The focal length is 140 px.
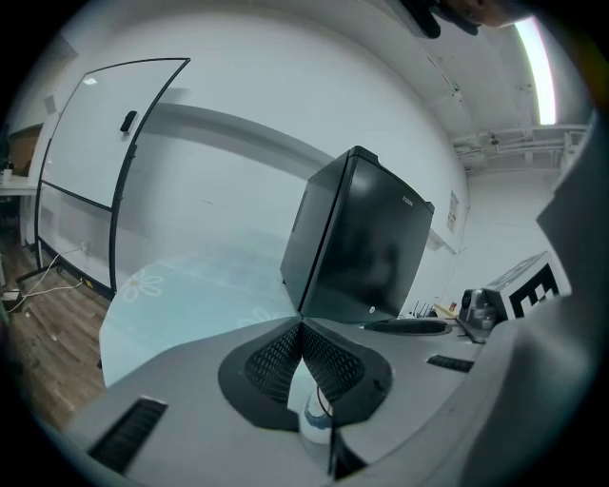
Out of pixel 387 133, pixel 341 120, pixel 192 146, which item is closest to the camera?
pixel 192 146

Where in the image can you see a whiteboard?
(104, 161)

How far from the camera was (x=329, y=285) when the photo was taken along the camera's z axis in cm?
33.8

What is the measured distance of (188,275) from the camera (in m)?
0.38

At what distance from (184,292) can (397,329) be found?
0.45 meters

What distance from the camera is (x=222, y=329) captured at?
0.820 feet

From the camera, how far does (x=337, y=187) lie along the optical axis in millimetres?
339

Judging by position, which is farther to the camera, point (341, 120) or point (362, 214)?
point (341, 120)

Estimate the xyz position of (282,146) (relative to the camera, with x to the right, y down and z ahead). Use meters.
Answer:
(-0.146, -0.621, 0.799)

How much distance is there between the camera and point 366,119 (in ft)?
2.68

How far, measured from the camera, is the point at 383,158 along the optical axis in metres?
0.91

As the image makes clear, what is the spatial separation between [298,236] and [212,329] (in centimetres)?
39.5

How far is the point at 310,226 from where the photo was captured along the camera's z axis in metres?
0.44

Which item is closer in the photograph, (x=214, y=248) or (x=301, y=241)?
(x=301, y=241)

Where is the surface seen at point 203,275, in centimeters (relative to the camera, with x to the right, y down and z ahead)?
(-34.1, 10.5, 41.7)

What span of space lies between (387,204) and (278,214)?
668 mm

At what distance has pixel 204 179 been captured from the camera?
0.70m

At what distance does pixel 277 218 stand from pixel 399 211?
0.69 m
